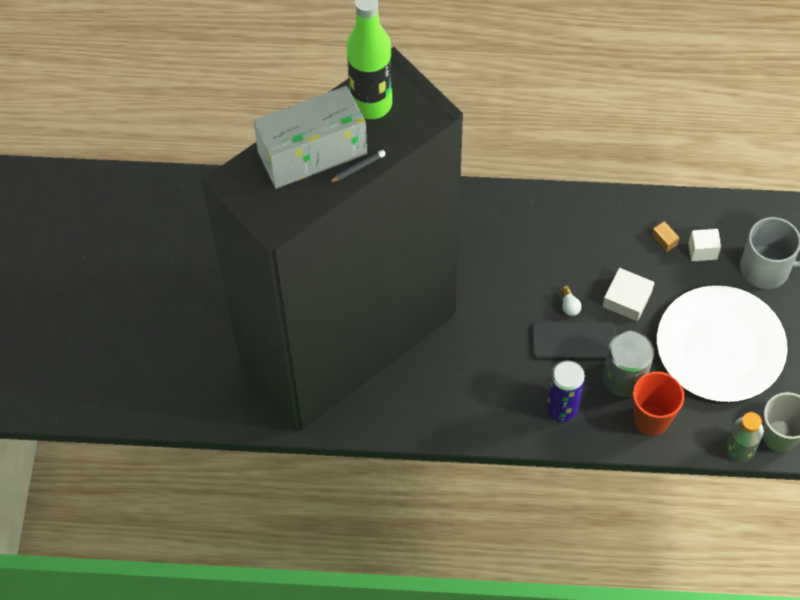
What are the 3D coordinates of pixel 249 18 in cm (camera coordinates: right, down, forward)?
(-38.1, -71.4, 438.0)

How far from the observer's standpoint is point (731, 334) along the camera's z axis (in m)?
2.972

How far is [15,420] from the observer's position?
114.80 inches

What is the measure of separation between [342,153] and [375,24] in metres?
0.200

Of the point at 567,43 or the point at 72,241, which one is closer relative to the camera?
the point at 72,241

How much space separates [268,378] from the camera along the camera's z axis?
111.47 inches

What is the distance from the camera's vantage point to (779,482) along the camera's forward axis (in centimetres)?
377.5

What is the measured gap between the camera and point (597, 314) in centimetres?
299.8

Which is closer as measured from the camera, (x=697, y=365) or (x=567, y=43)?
(x=697, y=365)

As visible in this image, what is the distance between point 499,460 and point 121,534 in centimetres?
117.3

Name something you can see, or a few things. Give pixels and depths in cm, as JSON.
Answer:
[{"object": "bulb", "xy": [570, 302], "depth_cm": 297.4}]

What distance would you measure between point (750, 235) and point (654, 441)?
395mm

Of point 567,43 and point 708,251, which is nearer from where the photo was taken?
point 708,251

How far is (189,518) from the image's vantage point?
3.751 meters

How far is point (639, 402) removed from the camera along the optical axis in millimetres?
2884

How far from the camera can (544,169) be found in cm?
415.9

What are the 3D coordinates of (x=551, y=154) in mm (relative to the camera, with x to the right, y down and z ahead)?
(366, -352, 4179)

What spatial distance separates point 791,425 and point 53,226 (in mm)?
1335
